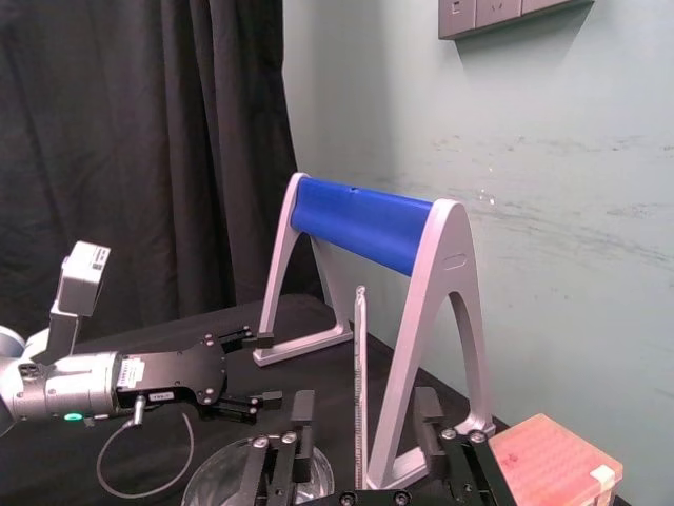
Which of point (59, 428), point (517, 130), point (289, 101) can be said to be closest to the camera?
point (59, 428)

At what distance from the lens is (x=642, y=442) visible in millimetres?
608

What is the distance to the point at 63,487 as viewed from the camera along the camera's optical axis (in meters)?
0.413

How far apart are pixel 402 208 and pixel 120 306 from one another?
3.526ft

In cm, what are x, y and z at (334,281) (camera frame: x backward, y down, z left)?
(-66.3, 3.5, 1.1)

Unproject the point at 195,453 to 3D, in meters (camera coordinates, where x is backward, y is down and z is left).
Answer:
(-0.452, 0.213, 0.160)

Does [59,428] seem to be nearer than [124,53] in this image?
Yes

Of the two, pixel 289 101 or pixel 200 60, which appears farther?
pixel 289 101

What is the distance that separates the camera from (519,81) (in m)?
0.668

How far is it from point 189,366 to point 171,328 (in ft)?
1.218

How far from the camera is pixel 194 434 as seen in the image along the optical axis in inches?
18.94

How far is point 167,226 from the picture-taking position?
110.3 cm

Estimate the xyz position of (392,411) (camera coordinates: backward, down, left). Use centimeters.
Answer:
(-37.4, 13.7, -4.6)

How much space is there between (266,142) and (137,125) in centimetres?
34.9

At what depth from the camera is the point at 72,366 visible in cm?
36.5

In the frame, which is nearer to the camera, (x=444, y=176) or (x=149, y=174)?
(x=444, y=176)

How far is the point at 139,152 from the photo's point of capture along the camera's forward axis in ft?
3.521

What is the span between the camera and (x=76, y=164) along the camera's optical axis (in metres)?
1.084

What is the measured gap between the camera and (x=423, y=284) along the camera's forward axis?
35.1 cm

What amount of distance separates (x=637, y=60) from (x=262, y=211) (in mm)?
753

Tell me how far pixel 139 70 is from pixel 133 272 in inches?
21.07

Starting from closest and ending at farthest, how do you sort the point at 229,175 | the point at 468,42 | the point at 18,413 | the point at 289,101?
the point at 18,413, the point at 468,42, the point at 229,175, the point at 289,101

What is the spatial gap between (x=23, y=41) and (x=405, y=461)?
48.98 inches
